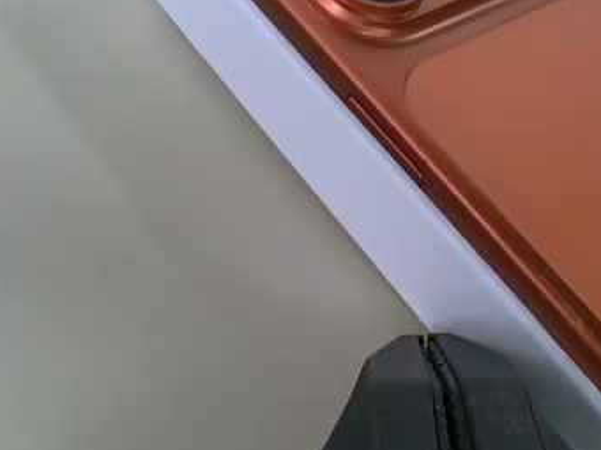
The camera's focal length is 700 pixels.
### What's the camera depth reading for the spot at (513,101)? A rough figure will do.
~100 millimetres.

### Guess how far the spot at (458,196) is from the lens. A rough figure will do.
~90 millimetres.

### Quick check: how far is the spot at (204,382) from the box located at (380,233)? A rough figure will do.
~33 millimetres.

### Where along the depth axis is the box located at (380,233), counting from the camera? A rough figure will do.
~100 millimetres.

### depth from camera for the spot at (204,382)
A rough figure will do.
~98 millimetres.

